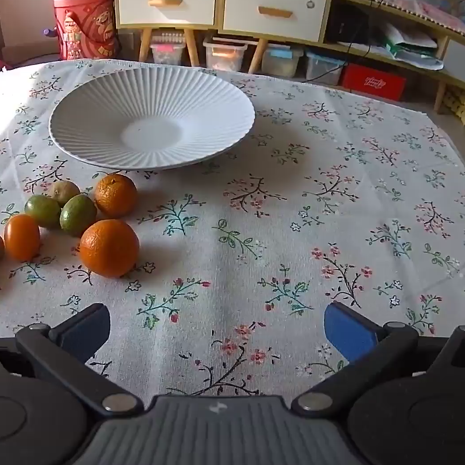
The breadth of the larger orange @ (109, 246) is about 41 millimeters.
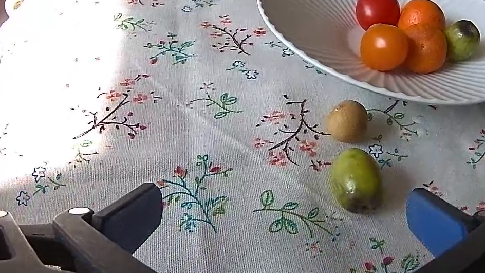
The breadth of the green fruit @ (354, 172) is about 25 millimeters.
